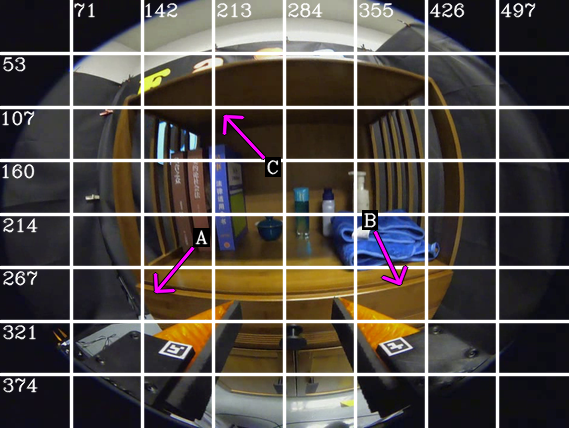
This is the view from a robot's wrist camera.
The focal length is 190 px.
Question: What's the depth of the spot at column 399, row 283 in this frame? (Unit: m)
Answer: 0.225

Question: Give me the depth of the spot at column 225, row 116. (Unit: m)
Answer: 0.412

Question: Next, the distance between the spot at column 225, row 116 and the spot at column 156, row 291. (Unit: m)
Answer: 0.456

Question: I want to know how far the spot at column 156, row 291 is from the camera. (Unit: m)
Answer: 0.229

